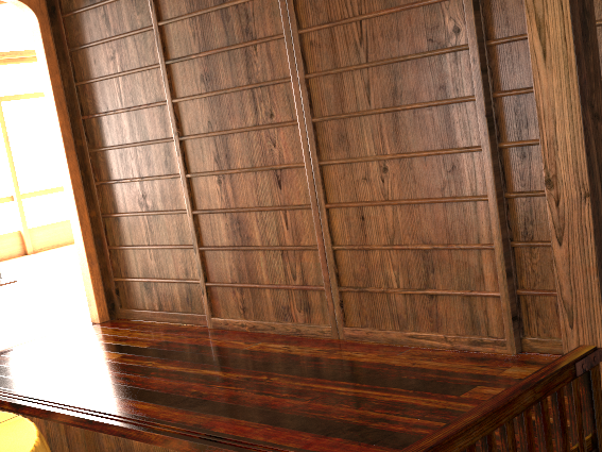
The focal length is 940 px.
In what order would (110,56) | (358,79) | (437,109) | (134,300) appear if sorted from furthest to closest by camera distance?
(134,300), (110,56), (358,79), (437,109)

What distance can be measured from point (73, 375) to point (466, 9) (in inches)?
97.3

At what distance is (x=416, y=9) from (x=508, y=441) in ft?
7.65

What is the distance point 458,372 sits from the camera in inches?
140

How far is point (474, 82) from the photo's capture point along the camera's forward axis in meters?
3.54

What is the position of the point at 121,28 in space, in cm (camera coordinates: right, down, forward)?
(-95, -105, 513)

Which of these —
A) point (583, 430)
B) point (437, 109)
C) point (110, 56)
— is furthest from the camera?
point (110, 56)

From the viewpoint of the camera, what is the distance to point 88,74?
544cm

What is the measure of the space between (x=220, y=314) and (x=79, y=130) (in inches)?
57.9

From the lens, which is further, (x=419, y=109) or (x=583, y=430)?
(x=419, y=109)

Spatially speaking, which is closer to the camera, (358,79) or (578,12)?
(578,12)

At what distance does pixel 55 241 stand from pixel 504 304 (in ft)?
24.2

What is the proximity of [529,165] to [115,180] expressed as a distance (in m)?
2.72

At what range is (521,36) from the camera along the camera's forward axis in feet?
11.2

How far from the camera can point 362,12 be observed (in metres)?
3.88

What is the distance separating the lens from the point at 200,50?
183 inches

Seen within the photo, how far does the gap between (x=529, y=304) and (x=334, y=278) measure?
0.98 meters

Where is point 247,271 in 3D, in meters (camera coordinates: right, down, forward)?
(-0.26, 0.23, 4.73)

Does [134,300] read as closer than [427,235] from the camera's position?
No

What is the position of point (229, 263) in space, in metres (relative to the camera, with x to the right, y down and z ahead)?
(-0.36, 0.19, 4.82)

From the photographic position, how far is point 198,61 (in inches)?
184

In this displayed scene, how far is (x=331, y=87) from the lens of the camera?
4088mm

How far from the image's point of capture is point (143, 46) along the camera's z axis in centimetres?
503
